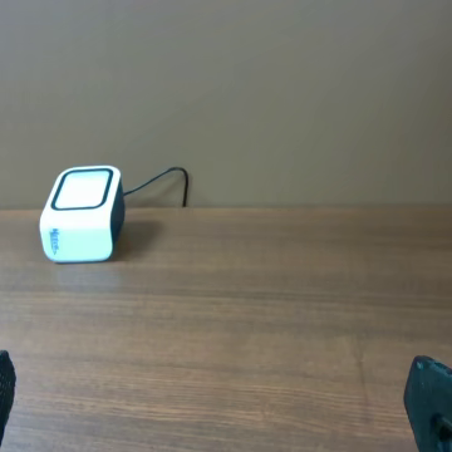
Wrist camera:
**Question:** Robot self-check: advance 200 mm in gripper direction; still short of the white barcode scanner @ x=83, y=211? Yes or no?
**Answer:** yes

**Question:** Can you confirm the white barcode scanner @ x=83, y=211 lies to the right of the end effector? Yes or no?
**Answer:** no

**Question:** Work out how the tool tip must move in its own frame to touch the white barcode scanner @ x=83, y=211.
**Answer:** 155 mm to the left; 119 mm down; 382 mm forward

